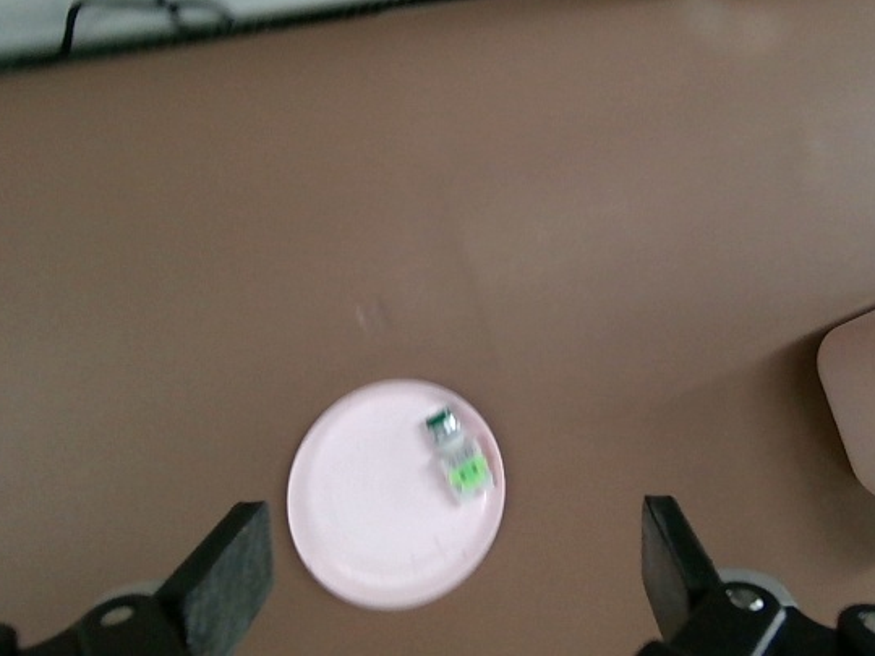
(1) lateral delta fingertips to the plate at <383, 533>
(Unit: cm) Use a full sentence.
Solution: Laterally, the plate at <383, 533> lies away from the gripper tips by 9.2 centimetres left.
(2) vertical offset of the plate at <383, 533> from the tool axis in the tool frame? (Unit: cm) Use a full sentence.
Solution: To line the gripper up with the plate at <383, 533> in its own frame, it must move 19.6 centimetres down.
